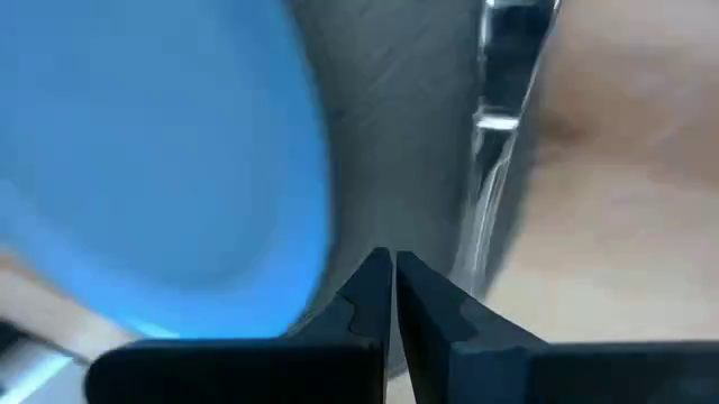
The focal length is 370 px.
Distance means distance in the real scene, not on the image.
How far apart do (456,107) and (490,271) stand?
0.066 meters

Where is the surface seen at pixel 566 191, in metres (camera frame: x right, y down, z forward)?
(0.067, -0.004, 0.117)

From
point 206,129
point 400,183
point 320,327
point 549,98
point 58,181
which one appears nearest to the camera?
point 320,327

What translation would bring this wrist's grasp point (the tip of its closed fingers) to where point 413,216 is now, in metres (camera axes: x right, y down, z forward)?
(0.009, -0.014, 0.022)

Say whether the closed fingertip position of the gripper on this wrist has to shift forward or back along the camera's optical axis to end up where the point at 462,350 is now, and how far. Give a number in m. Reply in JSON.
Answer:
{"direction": "back", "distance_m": 0.054}

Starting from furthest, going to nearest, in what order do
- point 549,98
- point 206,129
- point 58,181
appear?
point 58,181 > point 206,129 > point 549,98

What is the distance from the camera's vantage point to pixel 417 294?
7.6cm

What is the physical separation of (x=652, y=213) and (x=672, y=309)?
0.132ft

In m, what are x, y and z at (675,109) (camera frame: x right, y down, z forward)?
(0.084, -0.025, 0.096)

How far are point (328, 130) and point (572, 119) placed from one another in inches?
2.90

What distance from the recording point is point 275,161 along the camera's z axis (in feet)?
0.459

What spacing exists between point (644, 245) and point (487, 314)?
0.086 meters

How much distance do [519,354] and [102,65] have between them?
0.189 meters

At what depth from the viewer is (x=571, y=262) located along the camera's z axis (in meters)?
0.129

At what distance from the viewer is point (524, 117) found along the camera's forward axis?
10.6 cm

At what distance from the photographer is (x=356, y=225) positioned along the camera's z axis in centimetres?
13.7

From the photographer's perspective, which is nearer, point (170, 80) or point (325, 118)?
point (325, 118)

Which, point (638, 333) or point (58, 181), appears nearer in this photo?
point (638, 333)

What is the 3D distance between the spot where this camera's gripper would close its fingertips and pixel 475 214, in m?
0.037

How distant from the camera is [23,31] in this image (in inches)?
6.41

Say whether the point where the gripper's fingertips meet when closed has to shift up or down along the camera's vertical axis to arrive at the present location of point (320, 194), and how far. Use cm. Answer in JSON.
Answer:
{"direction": "up", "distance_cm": 2.2}

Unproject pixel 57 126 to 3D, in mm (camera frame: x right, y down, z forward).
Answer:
(-158, -41, 189)

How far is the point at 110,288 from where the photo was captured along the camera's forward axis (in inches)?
9.37

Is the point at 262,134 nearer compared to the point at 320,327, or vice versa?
the point at 320,327

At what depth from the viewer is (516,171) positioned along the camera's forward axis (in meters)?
0.117

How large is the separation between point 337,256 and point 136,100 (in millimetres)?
112

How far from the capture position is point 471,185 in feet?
0.398
